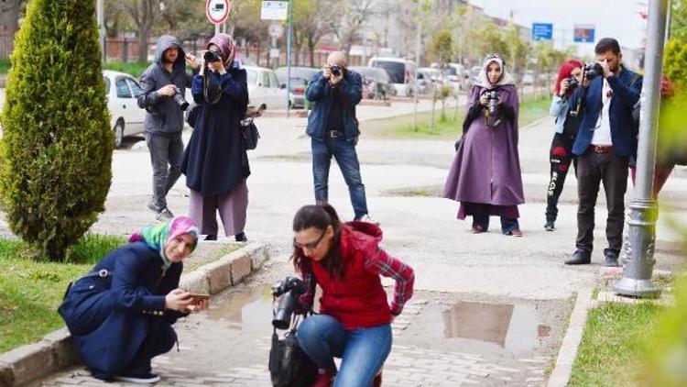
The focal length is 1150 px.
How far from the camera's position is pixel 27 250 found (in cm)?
859

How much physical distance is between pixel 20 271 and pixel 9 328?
1.64 metres

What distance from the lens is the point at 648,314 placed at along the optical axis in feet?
23.8

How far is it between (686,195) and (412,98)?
57192mm

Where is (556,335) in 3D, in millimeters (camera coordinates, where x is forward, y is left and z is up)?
(7438, -1378, -916)

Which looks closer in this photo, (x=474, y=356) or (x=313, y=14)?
(x=474, y=356)

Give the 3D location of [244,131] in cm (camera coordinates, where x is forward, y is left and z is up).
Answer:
(1008, 87, 54)

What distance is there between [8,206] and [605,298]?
4.33 m

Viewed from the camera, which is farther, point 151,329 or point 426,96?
point 426,96

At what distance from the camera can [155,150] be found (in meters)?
11.5

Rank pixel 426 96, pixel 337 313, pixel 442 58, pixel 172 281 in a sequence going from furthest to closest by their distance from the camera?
pixel 426 96
pixel 442 58
pixel 172 281
pixel 337 313

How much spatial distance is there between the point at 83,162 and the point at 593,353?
4016 millimetres

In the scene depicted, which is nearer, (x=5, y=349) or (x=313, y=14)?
(x=5, y=349)

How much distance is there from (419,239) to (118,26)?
202 ft

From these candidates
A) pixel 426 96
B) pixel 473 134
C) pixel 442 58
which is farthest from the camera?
pixel 426 96

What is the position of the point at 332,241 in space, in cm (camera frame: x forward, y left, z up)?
(491, 4, -21)

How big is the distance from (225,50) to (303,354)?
5181 mm

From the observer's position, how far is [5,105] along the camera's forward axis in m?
8.38

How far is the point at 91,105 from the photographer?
845cm

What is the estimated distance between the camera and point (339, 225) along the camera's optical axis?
495cm

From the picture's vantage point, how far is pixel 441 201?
14.4 meters

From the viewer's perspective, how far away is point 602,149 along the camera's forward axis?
9.16 meters

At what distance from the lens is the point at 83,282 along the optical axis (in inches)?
235
